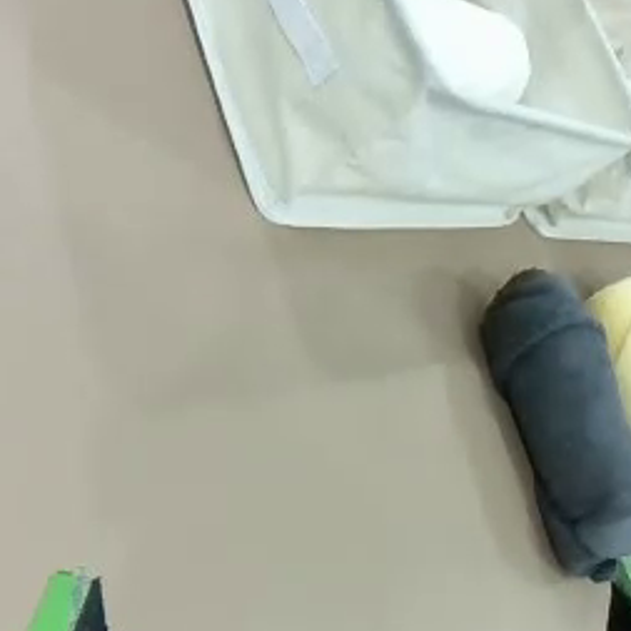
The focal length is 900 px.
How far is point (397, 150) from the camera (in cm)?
47.5
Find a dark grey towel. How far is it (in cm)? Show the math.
Position in the image: (542, 337)
Edges: (521, 440), (623, 406)
Size in the image = sqrt((623 - 521)**2 + (440 - 406)**2) = 108 px
Physical size ~ 7.1 cm
Distance from the camera = focal length * physical size / size in the image = 900 * 7.1 / 108 = 59.2 cm
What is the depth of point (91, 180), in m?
0.431
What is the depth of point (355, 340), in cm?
52.5
